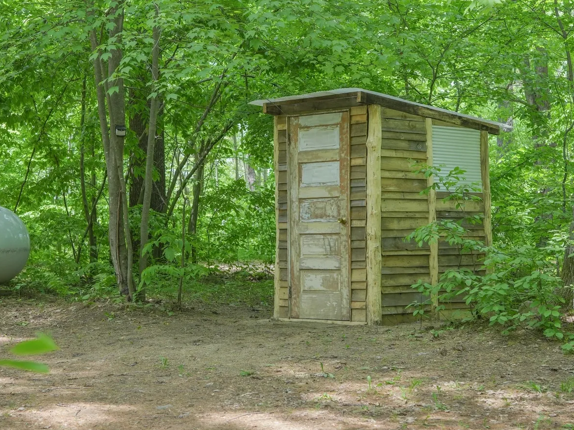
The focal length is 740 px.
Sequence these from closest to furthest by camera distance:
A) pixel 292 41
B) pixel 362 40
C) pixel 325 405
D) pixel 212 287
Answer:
pixel 325 405, pixel 362 40, pixel 292 41, pixel 212 287

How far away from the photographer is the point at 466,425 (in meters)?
4.20

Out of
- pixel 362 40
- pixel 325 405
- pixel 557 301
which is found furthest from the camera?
pixel 362 40

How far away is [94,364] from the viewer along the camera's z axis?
5912mm

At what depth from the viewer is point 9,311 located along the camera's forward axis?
350 inches

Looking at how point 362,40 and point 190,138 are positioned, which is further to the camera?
point 190,138

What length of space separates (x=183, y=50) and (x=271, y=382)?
4.32 m

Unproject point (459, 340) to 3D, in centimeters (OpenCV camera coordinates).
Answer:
(152, 111, 667)

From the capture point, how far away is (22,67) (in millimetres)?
9017

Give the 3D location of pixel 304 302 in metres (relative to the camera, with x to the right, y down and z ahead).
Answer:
(0.19, 1.00, 8.45)

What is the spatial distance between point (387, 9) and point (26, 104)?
5249 mm

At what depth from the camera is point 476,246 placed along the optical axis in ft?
23.0

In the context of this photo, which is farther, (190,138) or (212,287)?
(212,287)

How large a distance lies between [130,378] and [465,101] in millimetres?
8543

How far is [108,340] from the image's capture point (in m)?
7.07

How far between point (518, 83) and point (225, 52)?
8.87 m

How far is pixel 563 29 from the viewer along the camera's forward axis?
10660 mm

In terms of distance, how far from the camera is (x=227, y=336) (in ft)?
24.2

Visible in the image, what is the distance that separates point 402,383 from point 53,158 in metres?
7.67

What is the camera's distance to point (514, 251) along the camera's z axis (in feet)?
22.6

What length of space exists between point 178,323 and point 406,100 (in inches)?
148

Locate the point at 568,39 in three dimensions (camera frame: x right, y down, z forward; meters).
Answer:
(3.75, -2.36, 10.17)

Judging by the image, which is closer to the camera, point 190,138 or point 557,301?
point 557,301
